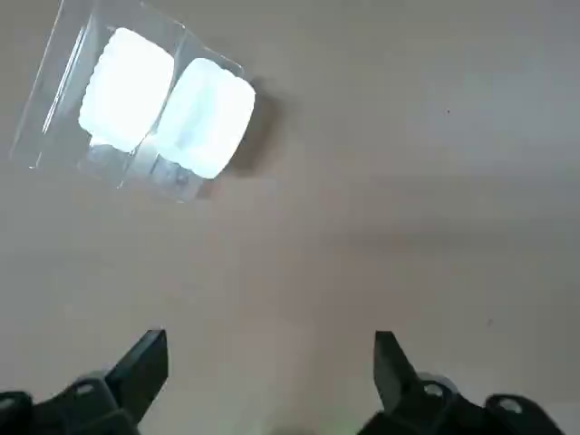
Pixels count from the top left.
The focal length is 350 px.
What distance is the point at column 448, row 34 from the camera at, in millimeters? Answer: Around 575mm.
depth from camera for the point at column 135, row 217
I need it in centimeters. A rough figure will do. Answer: Around 65cm.
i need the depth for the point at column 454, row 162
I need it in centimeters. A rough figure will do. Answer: Around 61cm.
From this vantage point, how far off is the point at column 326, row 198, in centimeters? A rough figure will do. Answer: Around 63cm.
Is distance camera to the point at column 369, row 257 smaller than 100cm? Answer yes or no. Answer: Yes.
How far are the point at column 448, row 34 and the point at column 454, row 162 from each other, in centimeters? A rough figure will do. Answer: Around 21cm.
